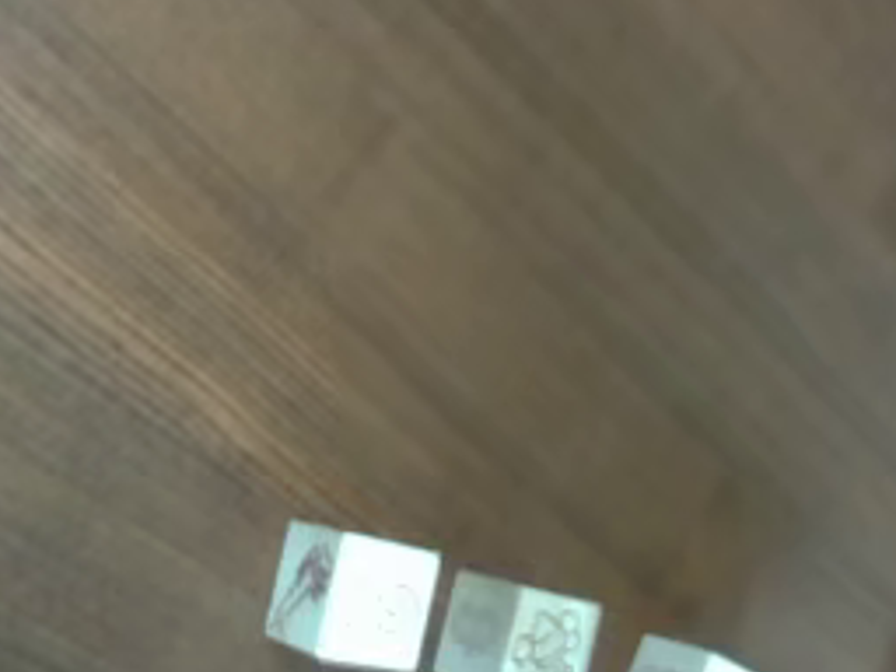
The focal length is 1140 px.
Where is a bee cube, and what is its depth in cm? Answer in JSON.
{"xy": [516, 649], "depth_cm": 29.3}
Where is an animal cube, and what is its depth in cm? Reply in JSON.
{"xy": [351, 603], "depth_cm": 26.7}
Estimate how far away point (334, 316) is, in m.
0.296
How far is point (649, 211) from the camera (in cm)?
35.0
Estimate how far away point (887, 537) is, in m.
0.417
